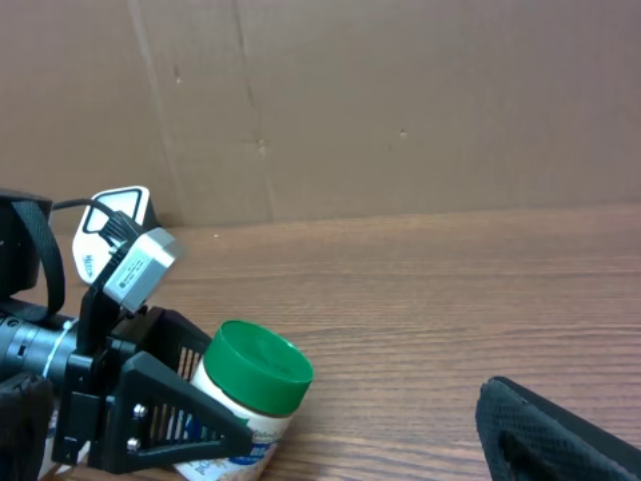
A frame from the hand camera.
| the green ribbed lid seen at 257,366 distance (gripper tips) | 14.8 cm |
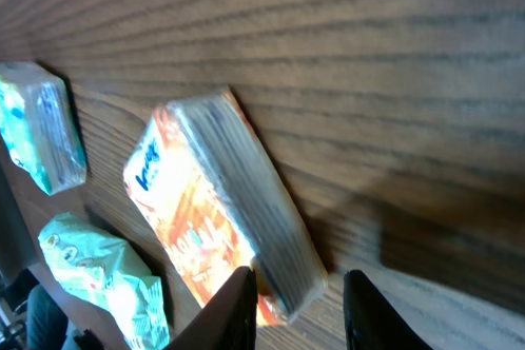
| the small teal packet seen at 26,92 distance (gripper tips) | 19.5 cm |
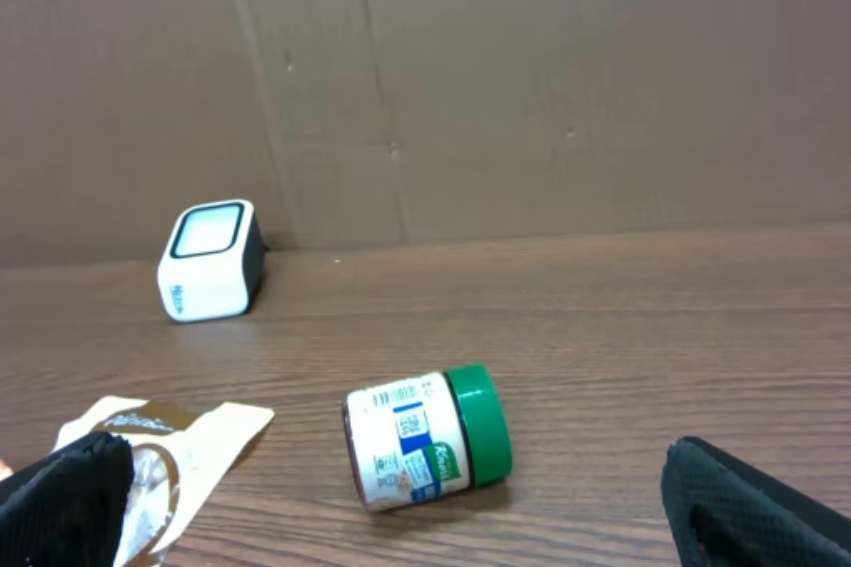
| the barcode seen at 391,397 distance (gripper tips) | 20.5 cm |
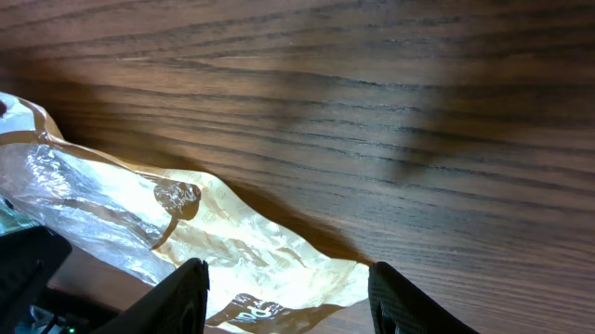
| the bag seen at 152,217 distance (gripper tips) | 8.0 cm |
